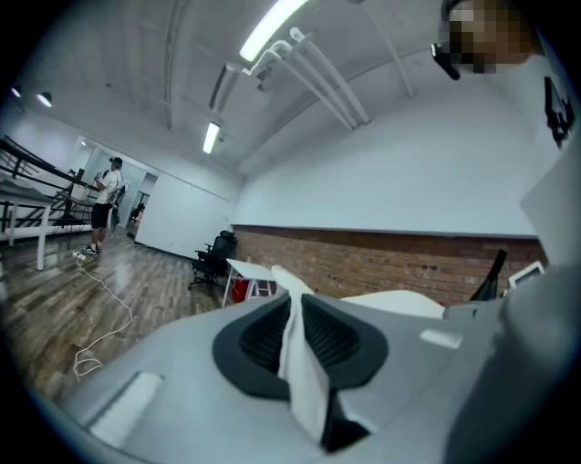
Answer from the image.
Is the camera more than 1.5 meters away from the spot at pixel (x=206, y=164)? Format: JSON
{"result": true}
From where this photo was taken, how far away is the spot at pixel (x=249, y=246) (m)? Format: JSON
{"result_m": 2.85}
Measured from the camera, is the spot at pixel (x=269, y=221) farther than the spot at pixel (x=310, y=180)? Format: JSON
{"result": true}
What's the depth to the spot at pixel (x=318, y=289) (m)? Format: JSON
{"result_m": 1.34}
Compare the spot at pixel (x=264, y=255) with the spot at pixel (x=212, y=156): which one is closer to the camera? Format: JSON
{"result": "spot at pixel (x=264, y=255)"}
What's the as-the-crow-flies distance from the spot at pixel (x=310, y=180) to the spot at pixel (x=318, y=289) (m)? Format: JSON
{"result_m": 1.36}
